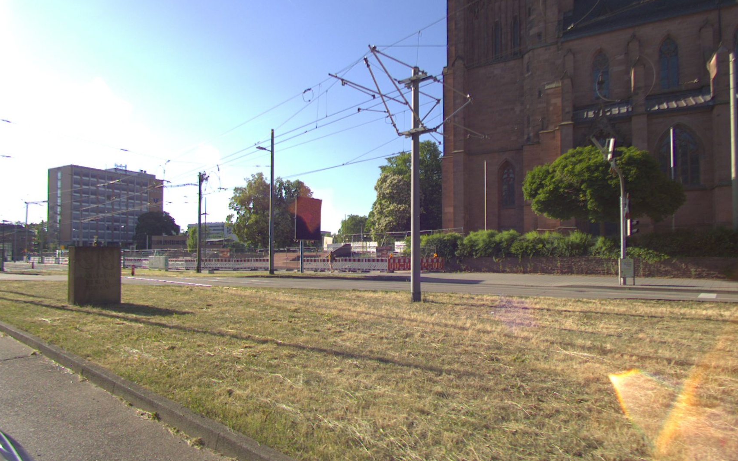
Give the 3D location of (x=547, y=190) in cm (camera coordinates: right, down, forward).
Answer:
(1073, -235, 2626)

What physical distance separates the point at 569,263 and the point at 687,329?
66.1 feet

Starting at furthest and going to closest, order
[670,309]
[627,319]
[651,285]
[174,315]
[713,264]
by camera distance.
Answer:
[713,264] > [651,285] > [670,309] > [174,315] > [627,319]

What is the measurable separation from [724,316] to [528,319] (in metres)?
4.48

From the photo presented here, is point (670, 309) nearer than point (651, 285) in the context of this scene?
Yes

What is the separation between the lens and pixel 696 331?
26.0 feet

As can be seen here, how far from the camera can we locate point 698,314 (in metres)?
10.4

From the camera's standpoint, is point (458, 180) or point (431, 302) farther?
point (458, 180)

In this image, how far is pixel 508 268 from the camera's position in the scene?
29738mm

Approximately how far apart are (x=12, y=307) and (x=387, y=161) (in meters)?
64.8

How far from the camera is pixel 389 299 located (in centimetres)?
1515

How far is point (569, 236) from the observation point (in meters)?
34.6

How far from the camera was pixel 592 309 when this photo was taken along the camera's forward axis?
11477 mm

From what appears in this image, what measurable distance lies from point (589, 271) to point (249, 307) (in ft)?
72.6

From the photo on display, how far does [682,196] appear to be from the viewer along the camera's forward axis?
78.2 ft

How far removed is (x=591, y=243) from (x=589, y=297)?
1480cm

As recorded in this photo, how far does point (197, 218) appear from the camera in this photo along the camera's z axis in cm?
3585

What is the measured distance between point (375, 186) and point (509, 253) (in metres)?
38.4

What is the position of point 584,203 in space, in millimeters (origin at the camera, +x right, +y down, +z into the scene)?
(13057, -1595, 26501)

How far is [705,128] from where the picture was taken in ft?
106

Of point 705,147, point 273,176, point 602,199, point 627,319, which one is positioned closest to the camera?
point 627,319

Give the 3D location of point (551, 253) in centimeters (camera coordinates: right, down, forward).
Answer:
(1174, 145, 2817)

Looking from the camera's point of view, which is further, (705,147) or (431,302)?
(705,147)
